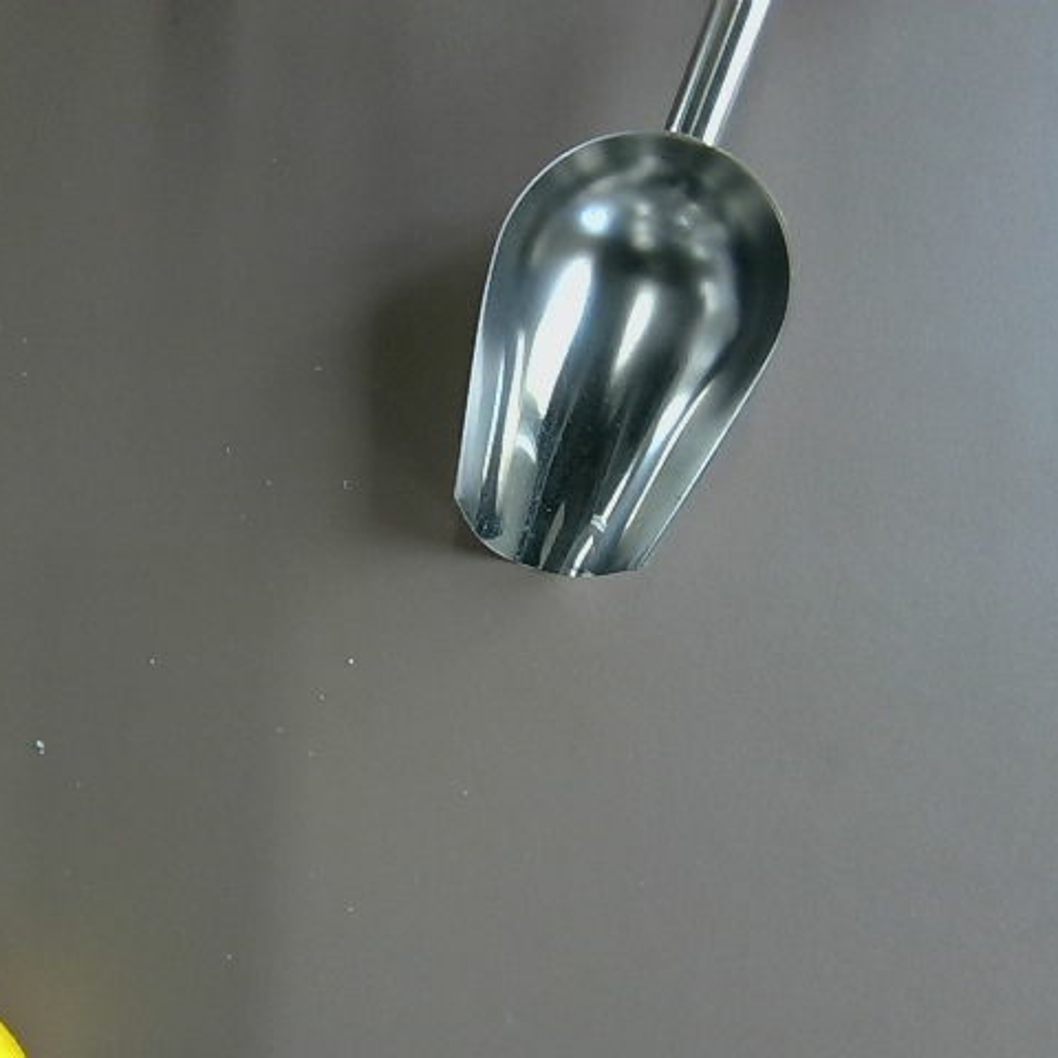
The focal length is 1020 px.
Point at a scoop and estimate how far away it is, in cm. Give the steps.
Position in the image: (635, 296)
Edges: (493, 260), (785, 306)
Span in pixels = √((785 − 493)² + (306 − 260)²) = 296 px
True span ≈ 9.8 cm
Depth = focal length × true span / span in pixels = 1020 × 9.8 / 296 = 33.8 cm
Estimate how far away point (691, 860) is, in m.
0.366
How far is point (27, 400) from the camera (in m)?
0.367
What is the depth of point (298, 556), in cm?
36.7
